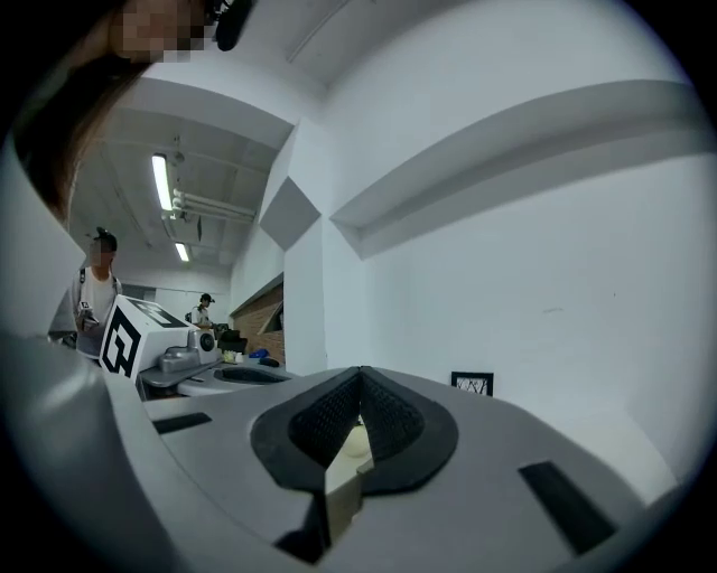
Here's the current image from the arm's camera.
Looking at pixel (465, 237) and pixel (408, 245), the camera sits closer to pixel (465, 237).
Along the viewing axis, pixel (264, 138) lies beyond pixel (505, 194) by 42.4 centimetres.
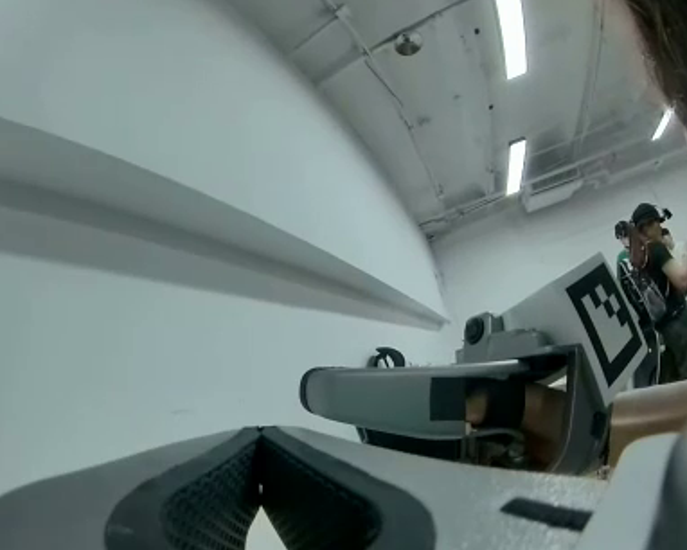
Looking at pixel (261, 354) and pixel (175, 337), the camera sits closer to pixel (175, 337).
Along the viewing axis, pixel (468, 225) lies beyond pixel (373, 211) by 282.3 centimetres.
